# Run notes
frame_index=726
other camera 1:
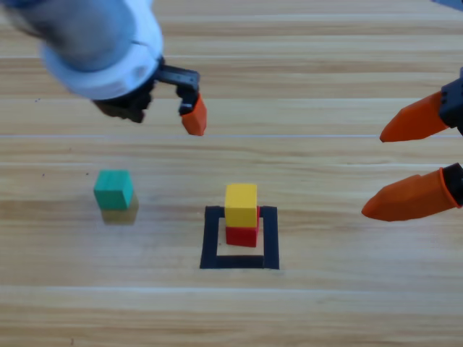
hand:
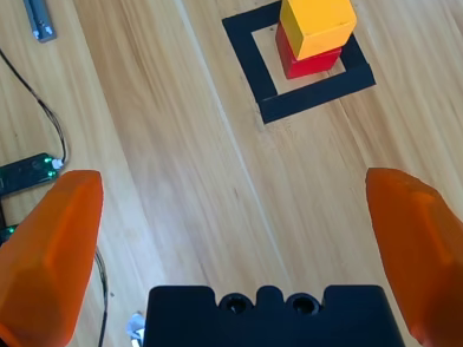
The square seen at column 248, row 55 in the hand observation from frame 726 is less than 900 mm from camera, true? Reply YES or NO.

YES.

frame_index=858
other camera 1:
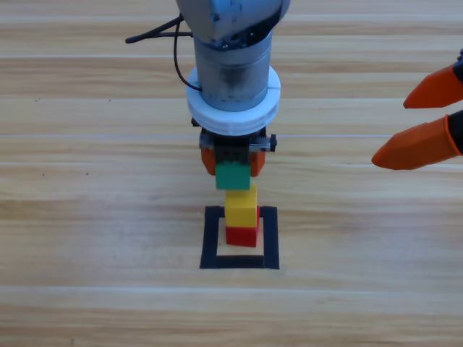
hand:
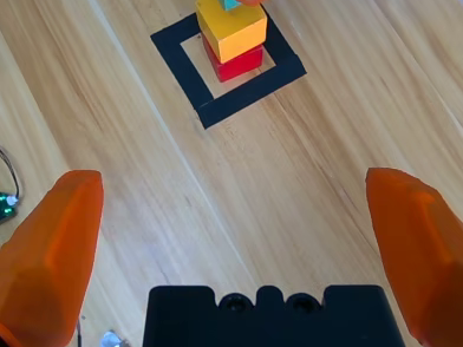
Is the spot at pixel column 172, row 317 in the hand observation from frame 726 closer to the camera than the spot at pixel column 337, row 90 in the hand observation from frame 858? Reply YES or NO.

YES.

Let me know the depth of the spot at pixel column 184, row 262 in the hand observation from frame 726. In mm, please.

375

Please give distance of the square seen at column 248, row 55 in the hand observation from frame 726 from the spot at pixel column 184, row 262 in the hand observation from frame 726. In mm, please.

184

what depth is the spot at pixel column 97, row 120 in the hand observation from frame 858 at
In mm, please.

404

